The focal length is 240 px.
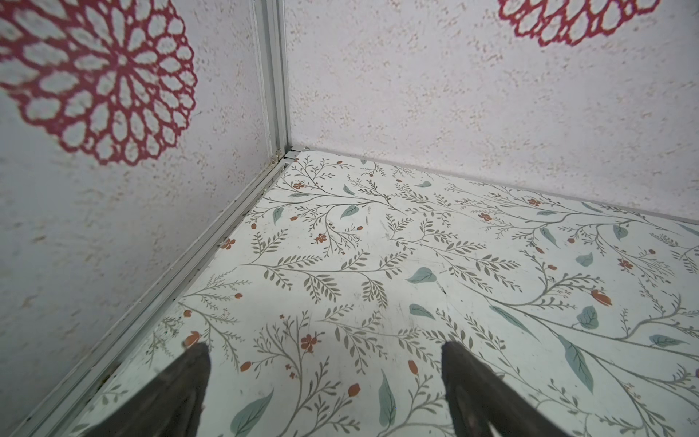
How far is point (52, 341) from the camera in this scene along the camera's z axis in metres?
0.212

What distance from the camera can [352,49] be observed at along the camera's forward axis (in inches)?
14.89

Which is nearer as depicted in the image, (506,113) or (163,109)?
(163,109)

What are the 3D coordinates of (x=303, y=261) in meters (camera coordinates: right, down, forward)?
(-0.027, 0.047, 0.269)

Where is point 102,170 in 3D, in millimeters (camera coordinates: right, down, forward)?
(-204, -39, 222)

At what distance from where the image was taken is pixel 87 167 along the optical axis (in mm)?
210

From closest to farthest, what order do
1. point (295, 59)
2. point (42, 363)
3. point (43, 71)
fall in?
point (43, 71)
point (42, 363)
point (295, 59)

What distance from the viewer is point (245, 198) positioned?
0.416 m

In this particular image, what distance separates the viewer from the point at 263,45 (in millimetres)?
386

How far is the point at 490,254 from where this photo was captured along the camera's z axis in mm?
281

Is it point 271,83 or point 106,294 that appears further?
point 271,83

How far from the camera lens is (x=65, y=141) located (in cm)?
19.1

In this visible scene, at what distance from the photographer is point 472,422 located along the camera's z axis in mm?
76

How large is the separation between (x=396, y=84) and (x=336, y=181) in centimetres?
17.4

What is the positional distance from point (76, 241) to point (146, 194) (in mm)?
73

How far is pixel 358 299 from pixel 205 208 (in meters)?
0.257

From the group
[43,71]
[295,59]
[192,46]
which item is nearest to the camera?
[43,71]

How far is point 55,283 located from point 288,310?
7.74 inches

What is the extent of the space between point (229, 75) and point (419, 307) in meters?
0.369

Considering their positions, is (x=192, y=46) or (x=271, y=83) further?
(x=271, y=83)

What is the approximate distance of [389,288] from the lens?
0.247m

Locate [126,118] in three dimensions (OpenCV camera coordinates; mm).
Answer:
(-190, -87, 231)

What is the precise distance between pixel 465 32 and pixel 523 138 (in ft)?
0.571
